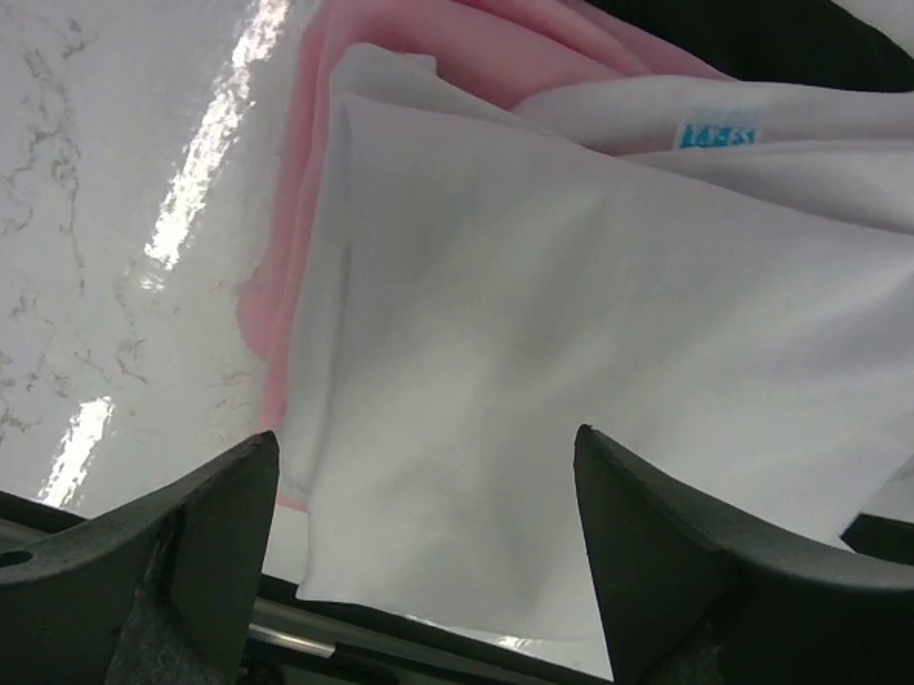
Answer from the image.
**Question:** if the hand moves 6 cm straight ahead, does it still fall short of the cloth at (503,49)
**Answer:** Yes.

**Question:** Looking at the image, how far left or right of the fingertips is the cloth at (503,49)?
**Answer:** About 2.1 cm right, I think.

